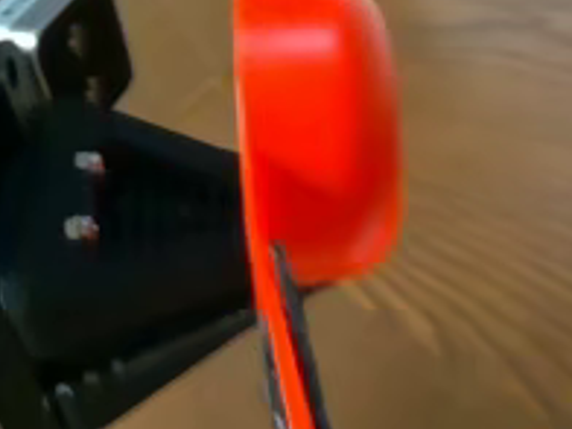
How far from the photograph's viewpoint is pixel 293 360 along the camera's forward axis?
0.117m

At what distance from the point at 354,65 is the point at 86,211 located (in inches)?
2.76

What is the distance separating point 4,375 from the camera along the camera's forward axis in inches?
7.51

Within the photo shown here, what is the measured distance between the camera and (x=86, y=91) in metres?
0.262

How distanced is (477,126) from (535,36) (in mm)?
95

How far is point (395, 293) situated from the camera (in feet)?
1.758

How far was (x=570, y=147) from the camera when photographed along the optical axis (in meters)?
0.549

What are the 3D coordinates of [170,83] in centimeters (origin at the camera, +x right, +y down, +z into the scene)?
(-11.6, -13.0, 93.3)

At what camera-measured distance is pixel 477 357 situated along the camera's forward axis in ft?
1.521

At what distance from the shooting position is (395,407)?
0.467 metres

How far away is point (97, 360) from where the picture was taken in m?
0.199

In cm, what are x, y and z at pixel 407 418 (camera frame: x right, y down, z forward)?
(5.7, 9.8, 45.8)

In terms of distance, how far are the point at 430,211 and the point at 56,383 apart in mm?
405

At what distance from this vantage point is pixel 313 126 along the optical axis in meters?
0.158

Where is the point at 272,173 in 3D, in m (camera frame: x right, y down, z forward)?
(-0.003, -0.007, 0.158)

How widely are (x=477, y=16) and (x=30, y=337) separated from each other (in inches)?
24.27
